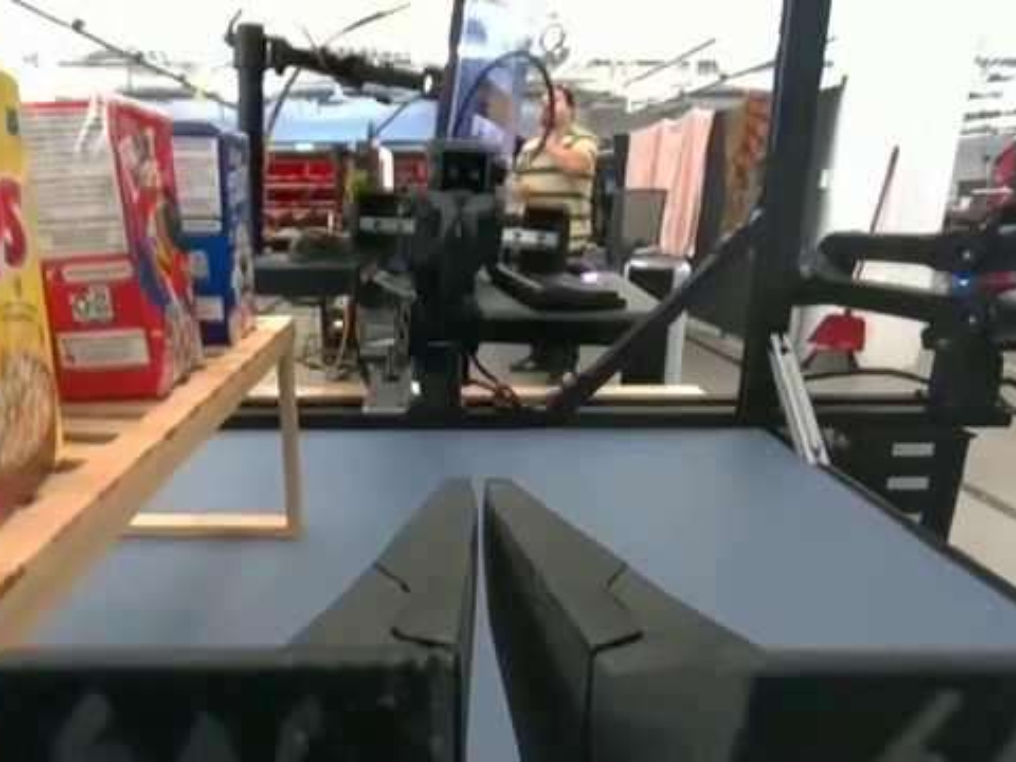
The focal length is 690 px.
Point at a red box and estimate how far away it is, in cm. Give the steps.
Pixel: (98, 140)
Edge pixels: (89, 99), (132, 397)
Apparent size = sqrt((132 - 89)^2 + (397 - 99)^2) = 301 px
Physical size: about 11.7 cm
Depth = focal length * physical size / apparent size = 690 * 11.7 / 301 = 26.8 cm
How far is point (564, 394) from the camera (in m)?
0.767
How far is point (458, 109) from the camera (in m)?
1.037
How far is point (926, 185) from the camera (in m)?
3.720
